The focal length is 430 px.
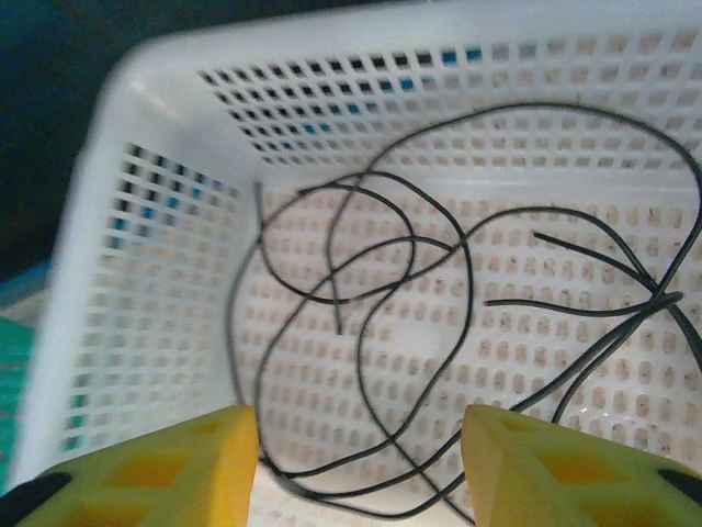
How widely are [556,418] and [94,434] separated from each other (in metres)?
0.237

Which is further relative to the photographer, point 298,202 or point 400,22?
point 298,202

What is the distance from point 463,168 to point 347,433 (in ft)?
0.551

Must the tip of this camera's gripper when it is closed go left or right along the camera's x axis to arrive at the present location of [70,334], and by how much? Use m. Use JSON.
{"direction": "left", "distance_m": 0.141}

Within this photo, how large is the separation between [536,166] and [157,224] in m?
0.215

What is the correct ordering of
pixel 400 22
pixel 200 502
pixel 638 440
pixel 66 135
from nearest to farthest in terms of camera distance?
pixel 200 502
pixel 400 22
pixel 638 440
pixel 66 135

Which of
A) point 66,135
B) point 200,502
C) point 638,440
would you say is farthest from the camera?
point 66,135

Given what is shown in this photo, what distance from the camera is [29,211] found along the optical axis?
12.69 inches

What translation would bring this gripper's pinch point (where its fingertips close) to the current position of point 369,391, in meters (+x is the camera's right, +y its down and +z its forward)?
(0.008, 0.038, 0.158)

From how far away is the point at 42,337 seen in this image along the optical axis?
212mm

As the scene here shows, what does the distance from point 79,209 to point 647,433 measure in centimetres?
30.2

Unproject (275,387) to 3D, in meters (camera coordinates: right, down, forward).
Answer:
(-0.049, 0.075, 0.272)

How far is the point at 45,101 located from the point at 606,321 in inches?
12.78

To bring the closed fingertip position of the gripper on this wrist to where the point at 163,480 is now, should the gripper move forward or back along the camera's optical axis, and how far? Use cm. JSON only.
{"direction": "back", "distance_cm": 2.2}

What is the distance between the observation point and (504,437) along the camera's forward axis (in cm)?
7.4

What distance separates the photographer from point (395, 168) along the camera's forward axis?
26.2 centimetres

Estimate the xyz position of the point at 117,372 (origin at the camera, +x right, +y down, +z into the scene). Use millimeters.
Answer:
(-127, 57, 231)

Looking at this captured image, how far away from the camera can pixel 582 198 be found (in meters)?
0.229

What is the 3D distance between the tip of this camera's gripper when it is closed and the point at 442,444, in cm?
15.9

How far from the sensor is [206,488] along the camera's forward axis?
0.066 m

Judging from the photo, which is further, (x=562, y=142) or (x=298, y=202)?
(x=298, y=202)

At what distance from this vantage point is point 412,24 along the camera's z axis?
17.2 centimetres

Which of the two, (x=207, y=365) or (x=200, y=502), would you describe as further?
(x=207, y=365)

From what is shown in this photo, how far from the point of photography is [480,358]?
234 millimetres

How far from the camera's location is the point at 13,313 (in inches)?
14.31

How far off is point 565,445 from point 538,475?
1.2cm

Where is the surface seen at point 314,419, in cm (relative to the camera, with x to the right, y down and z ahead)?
(-2.3, 9.2, 26.0)
